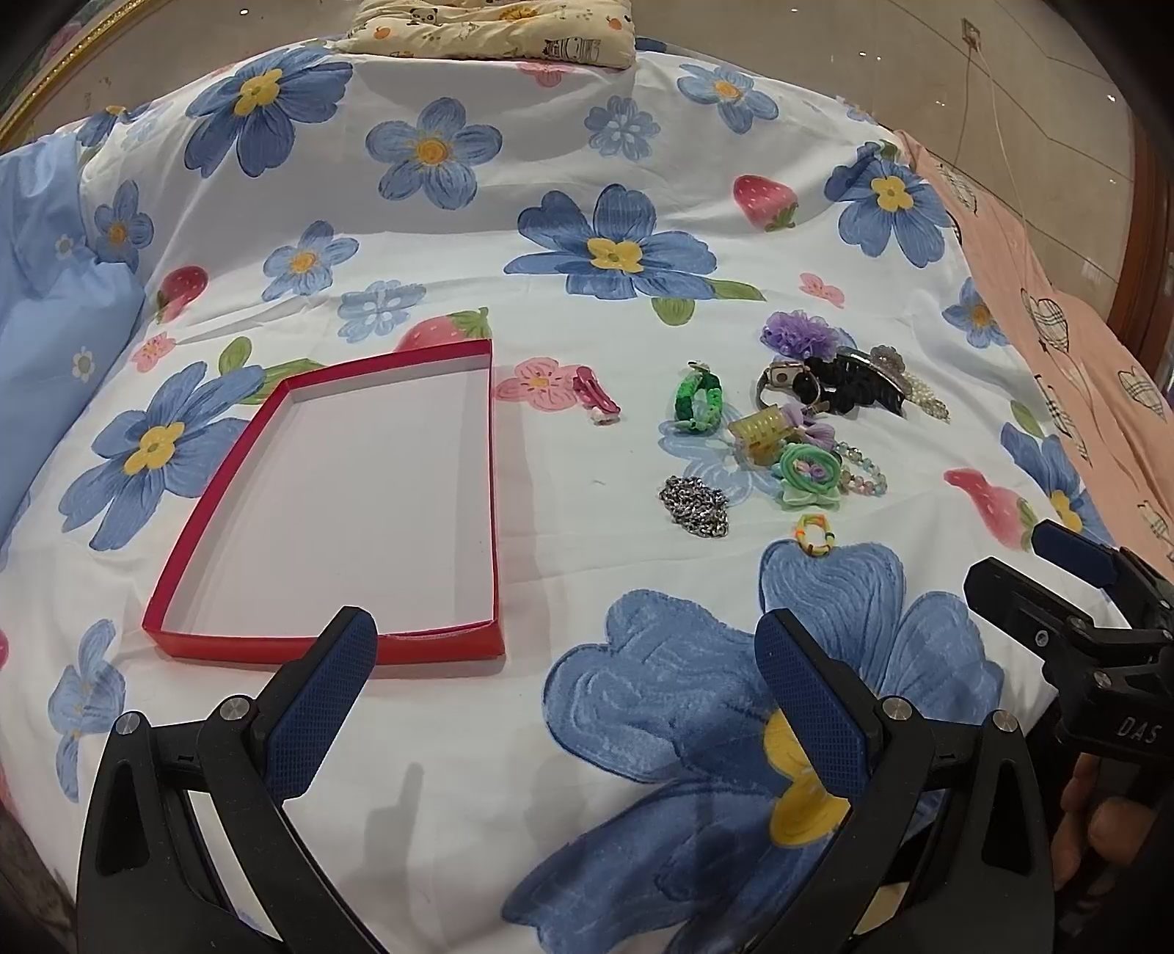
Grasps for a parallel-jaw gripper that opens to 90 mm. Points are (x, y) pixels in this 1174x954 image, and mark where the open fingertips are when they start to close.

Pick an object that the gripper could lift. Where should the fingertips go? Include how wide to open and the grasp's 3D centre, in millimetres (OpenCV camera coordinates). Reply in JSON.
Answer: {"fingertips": [[664, 396], [732, 407]], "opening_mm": 56, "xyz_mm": [105, -64, 345]}

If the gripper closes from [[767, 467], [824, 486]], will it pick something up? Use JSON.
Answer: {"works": false, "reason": "finger_hits_object"}

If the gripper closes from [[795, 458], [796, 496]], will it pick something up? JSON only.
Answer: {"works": true}

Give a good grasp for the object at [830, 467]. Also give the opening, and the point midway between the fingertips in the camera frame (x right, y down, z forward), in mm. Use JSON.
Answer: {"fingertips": [[765, 448], [812, 510]], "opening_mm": 63, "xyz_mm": [141, -4, 266]}

